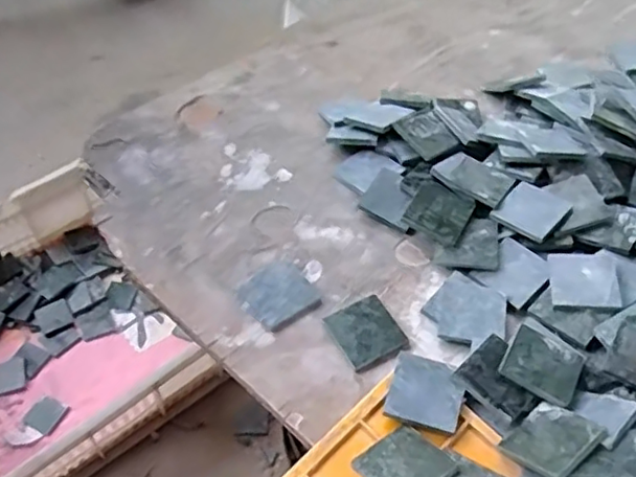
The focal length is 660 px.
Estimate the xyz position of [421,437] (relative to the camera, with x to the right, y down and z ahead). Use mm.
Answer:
(68, 131, 434)

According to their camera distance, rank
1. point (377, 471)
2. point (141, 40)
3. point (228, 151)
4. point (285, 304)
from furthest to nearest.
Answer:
point (141, 40) > point (228, 151) > point (285, 304) > point (377, 471)

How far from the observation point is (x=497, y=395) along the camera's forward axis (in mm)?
447

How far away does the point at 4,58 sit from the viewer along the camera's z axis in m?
1.24

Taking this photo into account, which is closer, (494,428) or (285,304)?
(494,428)

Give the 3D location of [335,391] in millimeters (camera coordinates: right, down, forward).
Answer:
(13, 112, 482)

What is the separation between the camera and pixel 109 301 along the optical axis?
1.05m

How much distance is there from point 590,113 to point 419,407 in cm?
32.2

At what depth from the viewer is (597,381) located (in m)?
0.47

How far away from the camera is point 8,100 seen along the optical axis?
1.20m

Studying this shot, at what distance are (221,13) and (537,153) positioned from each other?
1029 mm

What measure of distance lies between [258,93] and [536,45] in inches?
12.77

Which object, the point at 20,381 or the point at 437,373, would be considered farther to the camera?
the point at 20,381

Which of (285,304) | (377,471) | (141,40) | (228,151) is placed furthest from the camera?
(141,40)

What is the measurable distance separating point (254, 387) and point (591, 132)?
36.7 centimetres

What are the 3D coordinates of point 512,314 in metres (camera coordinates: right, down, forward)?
(0.151, 0.059, 0.514)

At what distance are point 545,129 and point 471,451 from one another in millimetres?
318

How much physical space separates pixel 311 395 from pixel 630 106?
1.241 feet

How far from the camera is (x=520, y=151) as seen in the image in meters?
0.57

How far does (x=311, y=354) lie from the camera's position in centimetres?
50.0

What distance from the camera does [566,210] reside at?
0.55 m

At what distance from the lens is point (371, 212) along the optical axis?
1.873 ft

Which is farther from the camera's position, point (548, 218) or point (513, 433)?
point (548, 218)
